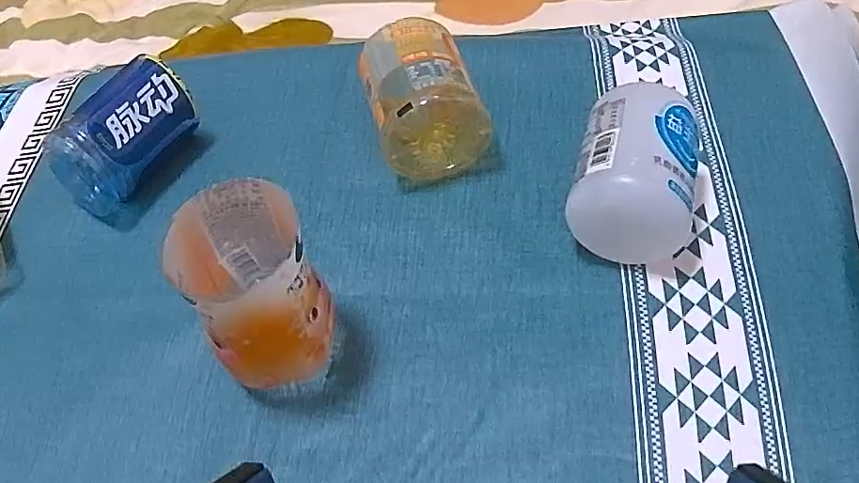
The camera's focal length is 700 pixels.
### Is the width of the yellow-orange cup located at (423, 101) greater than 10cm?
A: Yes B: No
B

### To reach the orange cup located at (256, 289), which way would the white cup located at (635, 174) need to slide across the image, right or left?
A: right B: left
B

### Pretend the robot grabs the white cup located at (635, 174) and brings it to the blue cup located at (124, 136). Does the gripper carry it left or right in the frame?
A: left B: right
A

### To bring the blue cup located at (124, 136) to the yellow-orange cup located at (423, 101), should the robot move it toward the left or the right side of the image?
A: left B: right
B

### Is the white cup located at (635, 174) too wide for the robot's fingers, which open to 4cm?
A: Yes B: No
A

